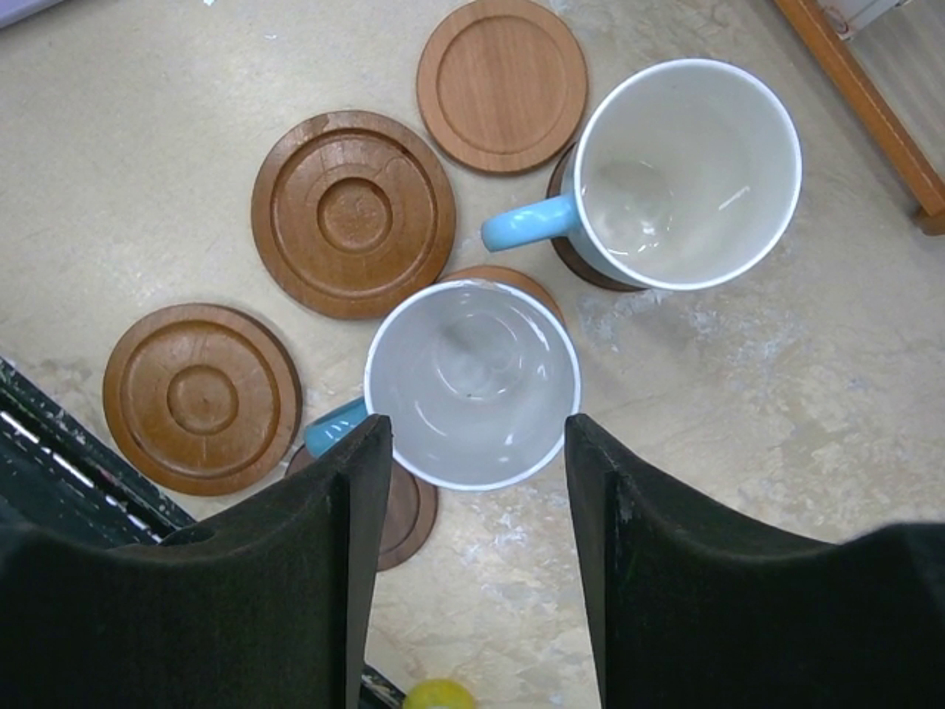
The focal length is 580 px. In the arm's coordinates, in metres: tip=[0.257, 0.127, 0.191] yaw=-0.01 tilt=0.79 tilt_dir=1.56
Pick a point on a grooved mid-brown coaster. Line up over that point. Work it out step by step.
Grooved mid-brown coaster: pixel (352, 192)
Where the gripper would land: (480, 359)
Error right in the picture ~ -0.070 m
Error up in the picture ~ 0.090 m
Picture right, in the arm's axes = (cos(yaw), sin(yaw)) = (cos(-0.01), sin(-0.01)) = (1.000, -0.010)
Picture up, in the arm's axes = (-sin(yaw), cos(yaw)) = (0.010, 1.000)
Move = error right * picture right + error up * picture up = -0.070 * (1.000, -0.010) + 0.090 * (0.010, 1.000) = (-0.069, 0.091) m
Target = tip + move = (0.257, 0.127) + (-0.069, 0.091) = (0.188, 0.218) m
Distance to move = sqrt((-0.069)**2 + 0.091**2) = 0.114 m
Lined up to begin with (within 0.02 m)? 0.114 >= 0.02, so no
